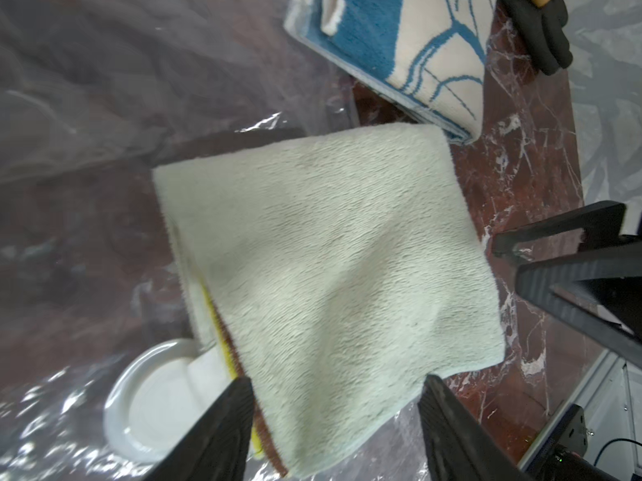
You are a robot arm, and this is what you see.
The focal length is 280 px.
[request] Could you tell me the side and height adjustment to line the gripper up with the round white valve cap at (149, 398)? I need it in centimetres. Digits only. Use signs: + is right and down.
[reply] (-10.1, +5.4)
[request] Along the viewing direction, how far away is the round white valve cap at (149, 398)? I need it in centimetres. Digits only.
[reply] 14.9
